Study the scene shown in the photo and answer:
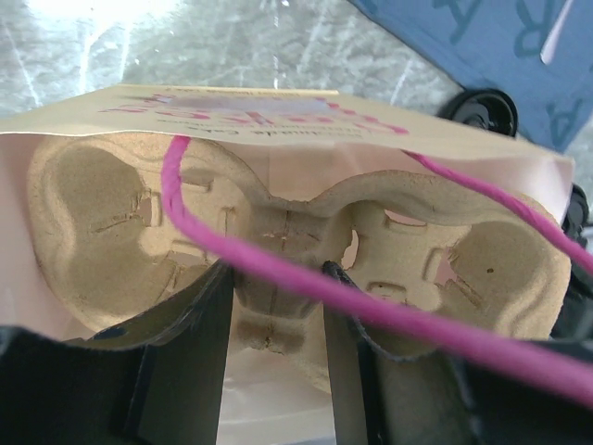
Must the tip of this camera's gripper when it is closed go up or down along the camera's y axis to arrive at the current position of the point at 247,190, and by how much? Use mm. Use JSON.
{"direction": "up", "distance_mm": 30}

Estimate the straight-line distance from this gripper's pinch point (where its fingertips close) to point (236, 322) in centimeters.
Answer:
3.1

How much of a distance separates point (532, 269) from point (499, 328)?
0.028 m

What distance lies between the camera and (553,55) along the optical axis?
40.2 centimetres

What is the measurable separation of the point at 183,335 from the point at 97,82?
32.3 centimetres

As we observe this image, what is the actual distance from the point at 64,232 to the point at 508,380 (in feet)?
0.536

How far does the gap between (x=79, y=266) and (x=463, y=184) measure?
0.157 metres

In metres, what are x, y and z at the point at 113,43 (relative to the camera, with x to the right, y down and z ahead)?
(-0.157, -0.157, 0.310)

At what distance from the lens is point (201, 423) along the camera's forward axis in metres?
0.088

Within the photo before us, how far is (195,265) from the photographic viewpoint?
0.588ft

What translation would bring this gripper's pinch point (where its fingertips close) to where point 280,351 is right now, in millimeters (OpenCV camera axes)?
(-1, 37, 7)

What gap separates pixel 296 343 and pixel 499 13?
403mm

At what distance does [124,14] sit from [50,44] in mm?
67

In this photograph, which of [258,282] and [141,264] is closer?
[258,282]

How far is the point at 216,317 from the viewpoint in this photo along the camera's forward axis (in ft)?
0.341

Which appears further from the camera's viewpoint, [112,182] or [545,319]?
[112,182]

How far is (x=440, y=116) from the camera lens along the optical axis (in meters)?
0.405

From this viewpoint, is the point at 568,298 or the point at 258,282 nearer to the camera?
the point at 258,282

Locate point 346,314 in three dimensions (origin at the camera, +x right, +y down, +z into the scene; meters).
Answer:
(0.013, 0.023, 0.091)

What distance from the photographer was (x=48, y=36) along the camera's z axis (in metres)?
0.298

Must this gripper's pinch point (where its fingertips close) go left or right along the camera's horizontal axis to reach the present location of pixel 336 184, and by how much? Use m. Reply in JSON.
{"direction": "right", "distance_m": 0.020}

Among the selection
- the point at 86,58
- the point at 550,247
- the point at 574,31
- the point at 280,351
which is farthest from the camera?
the point at 574,31

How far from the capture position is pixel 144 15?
307 mm

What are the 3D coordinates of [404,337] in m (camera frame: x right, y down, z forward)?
(0.022, 0.023, 0.074)

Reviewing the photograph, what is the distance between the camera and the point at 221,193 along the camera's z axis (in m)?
0.156

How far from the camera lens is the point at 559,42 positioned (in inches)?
15.65

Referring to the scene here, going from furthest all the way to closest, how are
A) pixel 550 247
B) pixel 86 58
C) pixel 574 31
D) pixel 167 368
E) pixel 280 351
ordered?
pixel 574 31
pixel 86 58
pixel 280 351
pixel 550 247
pixel 167 368
